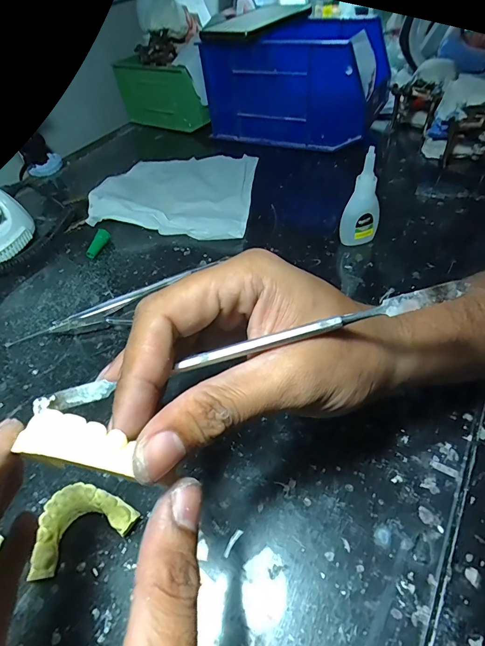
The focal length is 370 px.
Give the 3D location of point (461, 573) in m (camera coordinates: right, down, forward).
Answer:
(0.106, 0.122, 0.178)

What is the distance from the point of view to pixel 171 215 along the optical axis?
1.303 ft

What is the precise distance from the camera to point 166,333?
5.10 inches

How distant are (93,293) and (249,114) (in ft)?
1.069

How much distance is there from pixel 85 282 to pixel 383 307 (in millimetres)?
298

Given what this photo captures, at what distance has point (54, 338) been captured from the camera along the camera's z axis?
12.10 inches

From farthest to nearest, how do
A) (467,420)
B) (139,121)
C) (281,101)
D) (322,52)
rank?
1. (139,121)
2. (281,101)
3. (322,52)
4. (467,420)

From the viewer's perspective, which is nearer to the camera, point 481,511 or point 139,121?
point 481,511

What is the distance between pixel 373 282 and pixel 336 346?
19.0 cm

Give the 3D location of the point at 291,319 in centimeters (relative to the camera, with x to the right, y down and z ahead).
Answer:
(1.9, -0.1, 14.3)

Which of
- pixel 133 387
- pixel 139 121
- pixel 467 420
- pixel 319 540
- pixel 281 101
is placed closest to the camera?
pixel 133 387

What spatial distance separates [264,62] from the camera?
43.6 cm

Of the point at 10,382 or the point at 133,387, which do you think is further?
the point at 10,382

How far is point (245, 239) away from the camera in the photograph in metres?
0.373

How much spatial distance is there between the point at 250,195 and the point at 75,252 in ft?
0.657

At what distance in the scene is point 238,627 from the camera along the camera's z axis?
0.173m

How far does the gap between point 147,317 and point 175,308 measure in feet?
0.034

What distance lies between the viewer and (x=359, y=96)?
406 millimetres

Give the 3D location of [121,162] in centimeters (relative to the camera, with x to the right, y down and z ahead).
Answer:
(-17.8, -23.6, 54.1)

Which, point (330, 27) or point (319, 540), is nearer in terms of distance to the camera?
point (319, 540)

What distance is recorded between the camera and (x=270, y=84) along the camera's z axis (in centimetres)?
45.3

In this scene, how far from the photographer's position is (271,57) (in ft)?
1.405

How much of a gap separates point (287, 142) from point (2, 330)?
0.401 m
